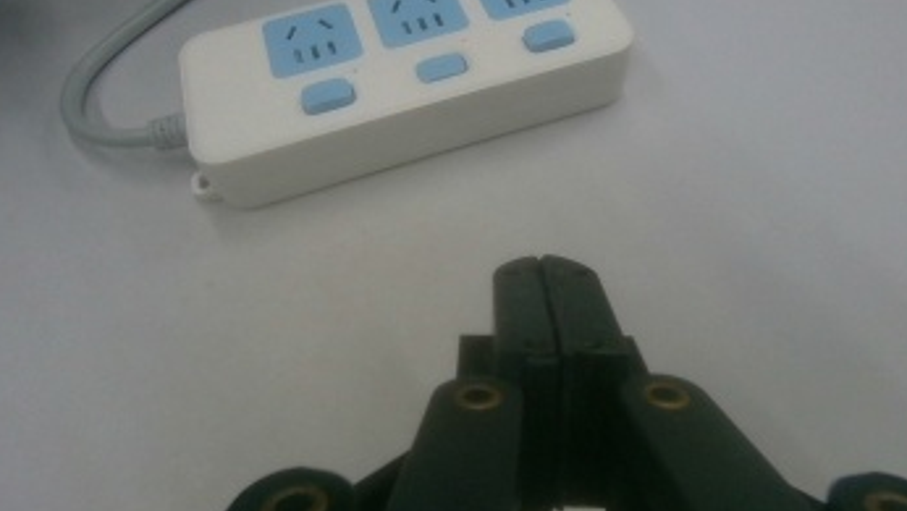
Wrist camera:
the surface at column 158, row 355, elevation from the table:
0.0 cm.
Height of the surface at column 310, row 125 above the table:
2.9 cm.
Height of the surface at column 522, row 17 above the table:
2.9 cm.
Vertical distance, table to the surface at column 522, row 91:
2.2 cm.
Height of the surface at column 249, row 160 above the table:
2.7 cm.
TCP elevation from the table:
7.6 cm.
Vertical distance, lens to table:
17.8 cm.
